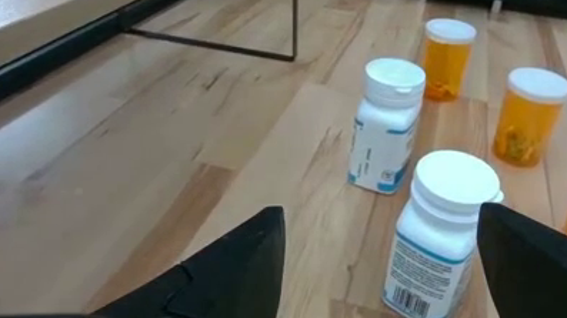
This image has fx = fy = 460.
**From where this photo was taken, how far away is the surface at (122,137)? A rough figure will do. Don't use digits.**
Thirty-eight centimetres.

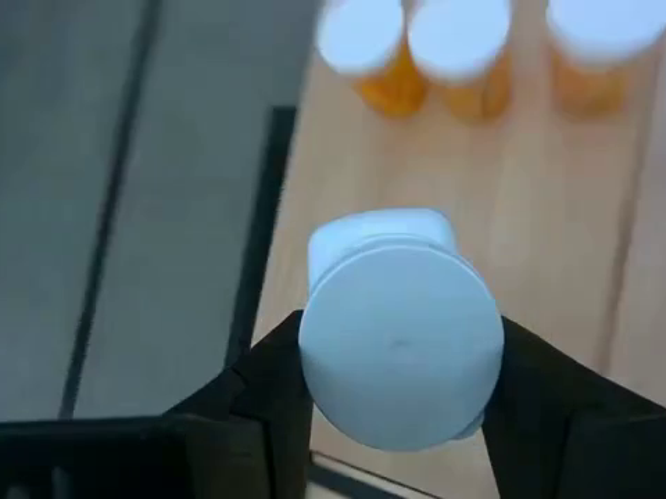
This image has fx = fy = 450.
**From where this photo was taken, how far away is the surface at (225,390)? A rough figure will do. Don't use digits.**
Seven centimetres.

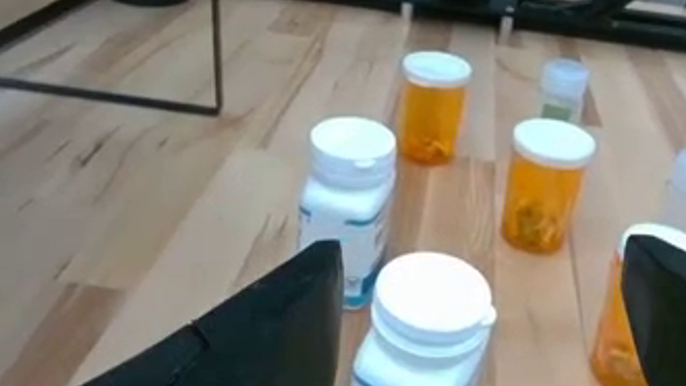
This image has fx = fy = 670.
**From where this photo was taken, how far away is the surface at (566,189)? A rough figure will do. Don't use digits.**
Thirty-five centimetres.

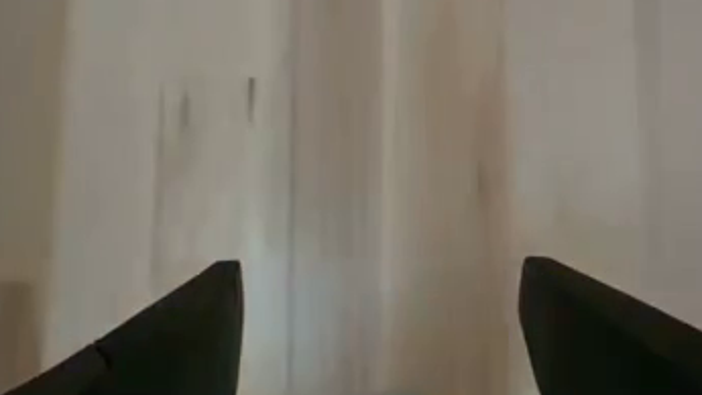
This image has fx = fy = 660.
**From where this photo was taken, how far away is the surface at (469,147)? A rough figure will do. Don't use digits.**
Twenty-four centimetres.

